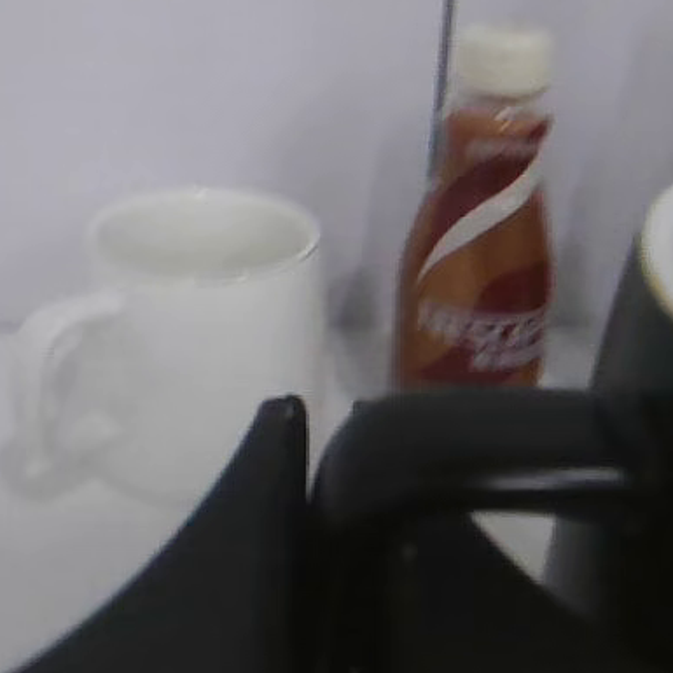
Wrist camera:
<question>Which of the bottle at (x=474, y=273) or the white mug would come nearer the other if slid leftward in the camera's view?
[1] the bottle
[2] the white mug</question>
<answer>1</answer>
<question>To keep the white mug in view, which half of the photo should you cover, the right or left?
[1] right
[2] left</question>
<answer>1</answer>
